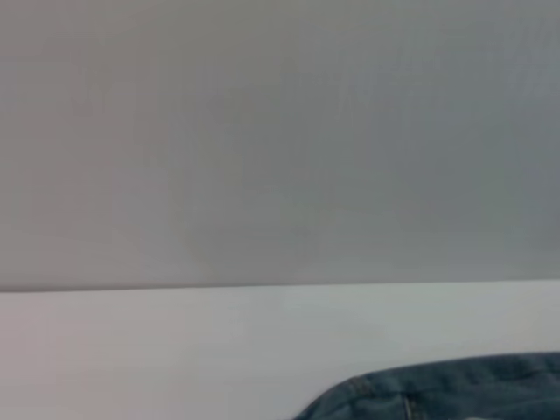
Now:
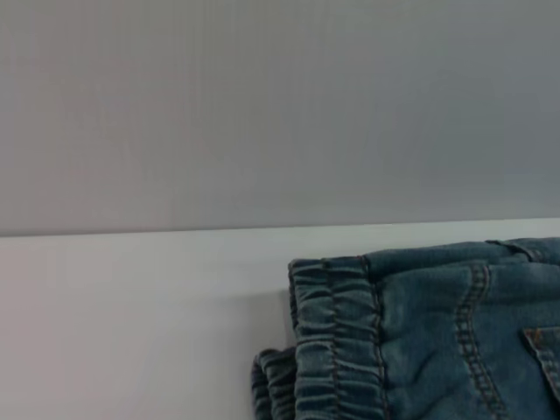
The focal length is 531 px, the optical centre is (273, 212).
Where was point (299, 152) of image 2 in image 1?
[320, 221]
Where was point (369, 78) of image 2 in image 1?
[375, 167]
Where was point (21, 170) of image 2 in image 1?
[103, 234]
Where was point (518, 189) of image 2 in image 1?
[501, 250]
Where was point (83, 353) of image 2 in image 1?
[151, 380]
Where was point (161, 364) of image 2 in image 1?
[211, 390]
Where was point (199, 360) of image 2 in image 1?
[241, 387]
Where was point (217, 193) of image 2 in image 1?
[253, 252]
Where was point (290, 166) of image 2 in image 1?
[312, 231]
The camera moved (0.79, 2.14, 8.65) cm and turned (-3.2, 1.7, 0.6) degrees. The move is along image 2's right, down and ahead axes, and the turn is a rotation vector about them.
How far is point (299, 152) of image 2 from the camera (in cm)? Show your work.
In image 1: (320, 221)
Lens distortion: small
Corrected for the turn = (320, 221) rotated by (3.2, -1.7, -0.6) degrees = (304, 191)
Parallax in y = 191 - 152 = 39 px
Pixels from centre = 191 - 212 = -21 px
Depth = (focal length × move down - pixels from centre × move ahead) / parallax = (531 × 2.14 - (-21) × 8.65) / 39 = (1136.34 - (-181.65)) / 39 = 1317.99 / 39 = 33.8 cm
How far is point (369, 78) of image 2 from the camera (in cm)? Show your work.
In image 1: (375, 167)
Lens distortion: small
Corrected for the turn = (375, 167) rotated by (3.2, -1.7, -0.6) degrees = (359, 136)
Parallax in y = 136 - 78 = 58 px
Pixels from centre = 136 - 212 = -76 px
Depth = (focal length × move down - pixels from centre × move ahead) / parallax = (531 × 2.14 - (-76) × 8.65) / 58 = (1136.34 - (-657.4)) / 58 = 1793.74 / 58 = 30.9 cm
